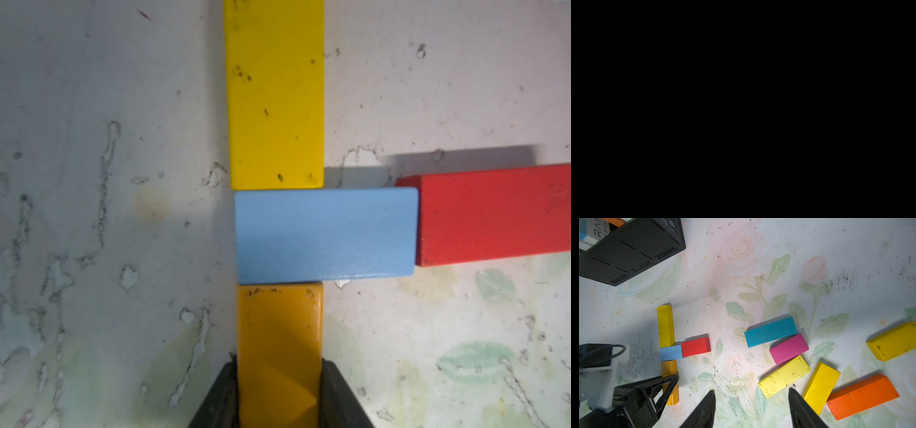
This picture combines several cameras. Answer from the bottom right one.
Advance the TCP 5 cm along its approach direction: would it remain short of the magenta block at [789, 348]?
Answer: yep
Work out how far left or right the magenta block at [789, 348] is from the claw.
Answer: My estimate is 6.8 cm right.
